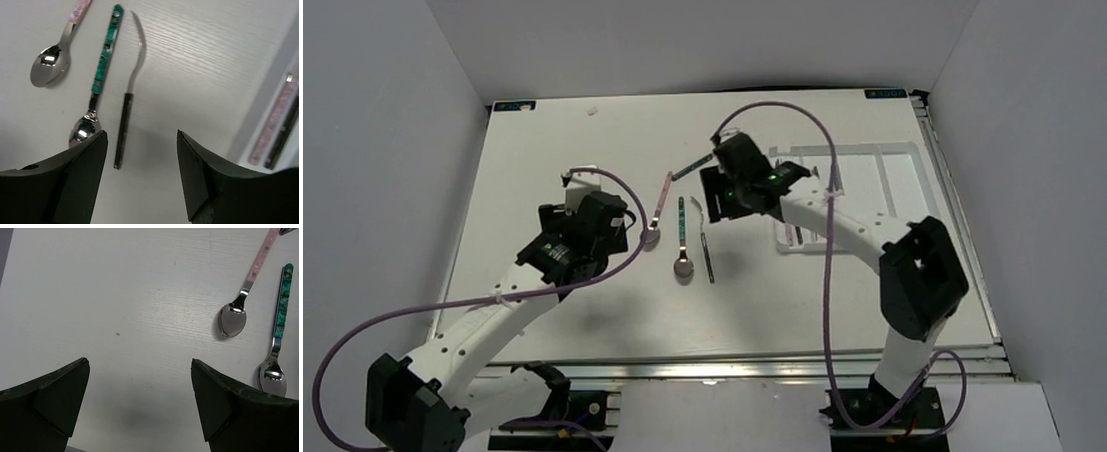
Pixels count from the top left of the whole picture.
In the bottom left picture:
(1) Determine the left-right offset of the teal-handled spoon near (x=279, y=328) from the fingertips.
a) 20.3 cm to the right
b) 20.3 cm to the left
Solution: a)
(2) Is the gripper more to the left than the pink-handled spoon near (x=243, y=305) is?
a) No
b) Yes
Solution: b)
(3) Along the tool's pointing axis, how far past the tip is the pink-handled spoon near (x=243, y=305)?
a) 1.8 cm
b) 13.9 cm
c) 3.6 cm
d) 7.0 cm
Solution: b)
